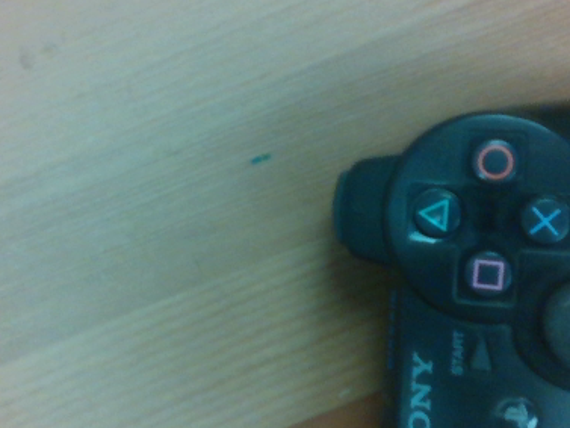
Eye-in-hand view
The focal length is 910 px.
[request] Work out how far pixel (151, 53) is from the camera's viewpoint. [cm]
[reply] That's 23.7cm.
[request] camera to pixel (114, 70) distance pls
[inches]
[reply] It's about 9.3in away.
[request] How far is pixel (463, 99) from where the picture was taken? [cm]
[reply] The camera is 24.3cm from pixel (463, 99).
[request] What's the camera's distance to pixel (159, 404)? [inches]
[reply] Roughly 9.5in.
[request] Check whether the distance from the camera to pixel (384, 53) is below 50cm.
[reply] Yes.
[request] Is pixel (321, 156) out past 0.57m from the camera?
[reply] No.
